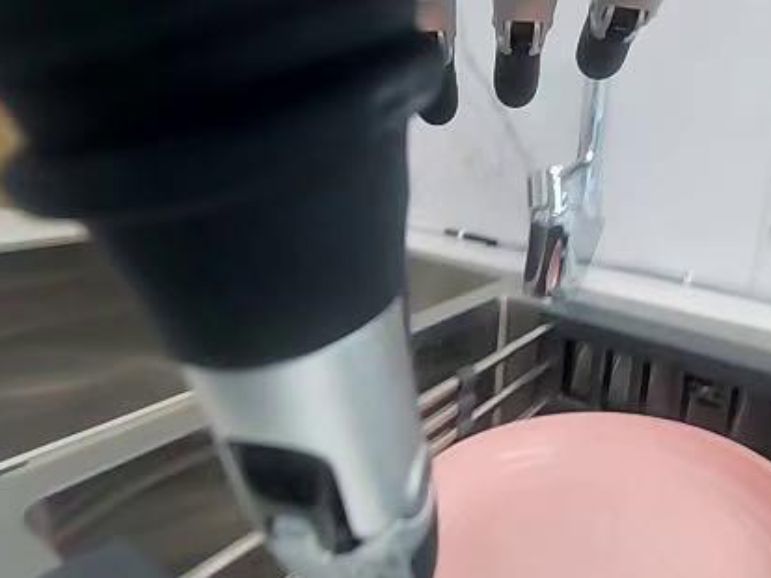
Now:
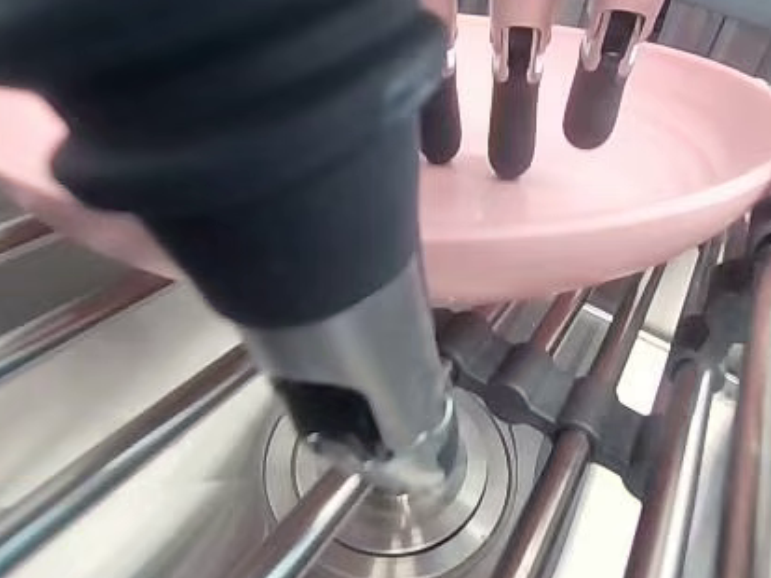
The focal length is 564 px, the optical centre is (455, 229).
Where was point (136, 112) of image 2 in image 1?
on the gripper
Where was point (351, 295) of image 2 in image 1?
on the gripper
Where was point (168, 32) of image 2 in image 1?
on the gripper
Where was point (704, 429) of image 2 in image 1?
out of view
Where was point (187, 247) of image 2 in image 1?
on the gripper
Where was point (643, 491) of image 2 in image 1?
out of view
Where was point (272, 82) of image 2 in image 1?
on the gripper
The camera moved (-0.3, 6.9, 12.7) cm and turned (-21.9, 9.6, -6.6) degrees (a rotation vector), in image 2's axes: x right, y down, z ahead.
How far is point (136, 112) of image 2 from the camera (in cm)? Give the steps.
In image 1: it moves with the camera, so can't triangulate
Depth by eye ≈ 4.6 cm
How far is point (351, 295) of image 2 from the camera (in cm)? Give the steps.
In image 1: it moves with the camera, so can't triangulate
Depth by eye ≈ 6.2 cm
